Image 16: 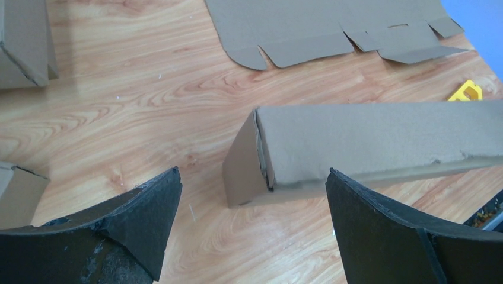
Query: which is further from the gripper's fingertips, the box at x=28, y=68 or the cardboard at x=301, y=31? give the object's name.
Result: cardboard
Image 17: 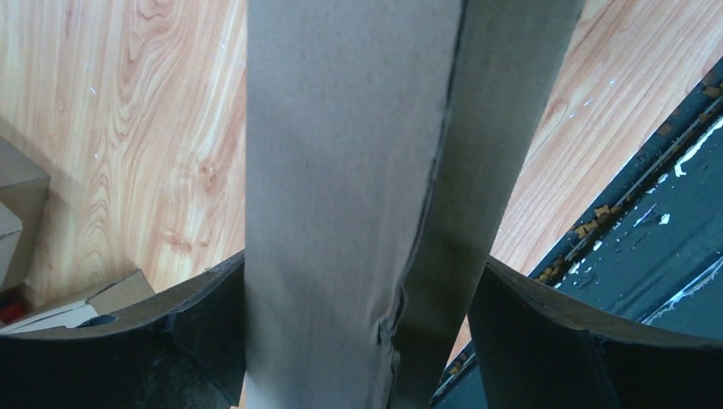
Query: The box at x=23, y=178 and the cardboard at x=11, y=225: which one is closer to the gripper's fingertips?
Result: cardboard
